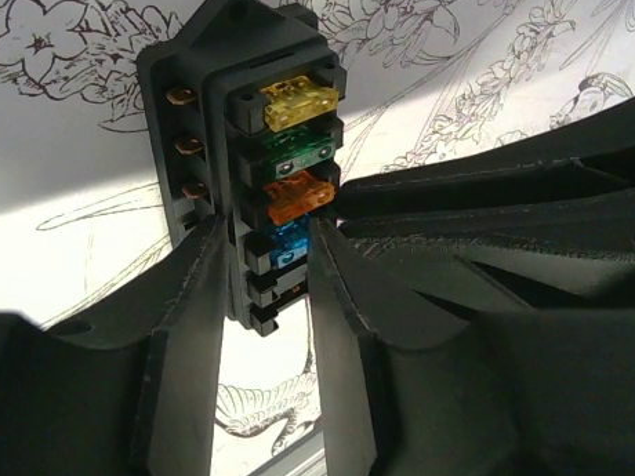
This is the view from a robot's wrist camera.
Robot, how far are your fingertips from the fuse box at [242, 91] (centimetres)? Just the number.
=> 4.2
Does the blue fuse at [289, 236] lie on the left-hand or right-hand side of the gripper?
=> right
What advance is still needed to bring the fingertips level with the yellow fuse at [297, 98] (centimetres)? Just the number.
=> 1.3
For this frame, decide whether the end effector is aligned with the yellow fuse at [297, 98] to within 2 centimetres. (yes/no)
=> No.
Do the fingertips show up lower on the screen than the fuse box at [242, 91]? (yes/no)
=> Yes.
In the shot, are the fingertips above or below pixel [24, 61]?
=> Below.
